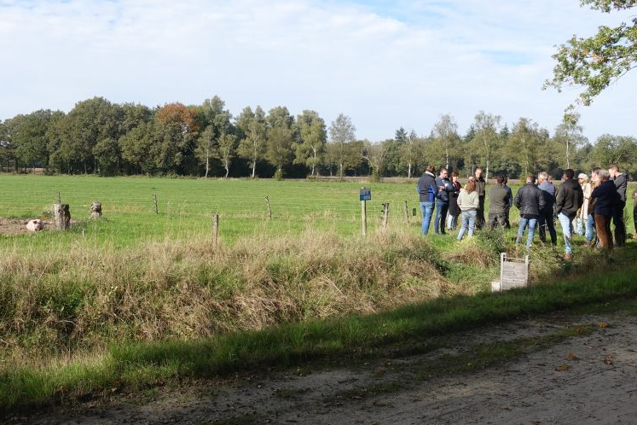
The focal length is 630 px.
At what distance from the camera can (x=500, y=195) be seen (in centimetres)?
1611

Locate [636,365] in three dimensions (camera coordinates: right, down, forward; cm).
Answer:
(295, 143, 618)

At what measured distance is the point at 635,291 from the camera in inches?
399

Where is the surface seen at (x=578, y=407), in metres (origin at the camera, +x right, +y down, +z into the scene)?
(1.97, 1.49, 5.02)

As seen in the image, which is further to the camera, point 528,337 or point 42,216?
point 42,216

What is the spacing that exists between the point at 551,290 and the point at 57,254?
25.4 ft

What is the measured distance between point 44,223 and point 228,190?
4073cm

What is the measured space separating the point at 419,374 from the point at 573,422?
1.47m

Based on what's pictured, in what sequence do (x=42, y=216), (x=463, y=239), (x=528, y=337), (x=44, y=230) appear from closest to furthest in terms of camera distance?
(x=528, y=337)
(x=463, y=239)
(x=44, y=230)
(x=42, y=216)

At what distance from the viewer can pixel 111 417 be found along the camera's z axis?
468 cm

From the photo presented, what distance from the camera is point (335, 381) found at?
564 centimetres

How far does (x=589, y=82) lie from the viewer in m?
18.4

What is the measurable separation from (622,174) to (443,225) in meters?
4.73

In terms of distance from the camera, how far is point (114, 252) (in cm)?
1027

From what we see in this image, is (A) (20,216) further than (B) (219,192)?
No

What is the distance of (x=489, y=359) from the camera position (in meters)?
6.34

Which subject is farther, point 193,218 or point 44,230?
point 193,218

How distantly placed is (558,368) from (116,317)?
582cm

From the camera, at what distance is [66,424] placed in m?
4.54

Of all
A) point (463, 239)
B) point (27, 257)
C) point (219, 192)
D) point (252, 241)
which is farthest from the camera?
point (219, 192)

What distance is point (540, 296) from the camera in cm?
931

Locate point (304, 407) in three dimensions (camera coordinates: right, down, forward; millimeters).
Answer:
(-116, 1530, 4967)

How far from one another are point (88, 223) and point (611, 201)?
17.1m
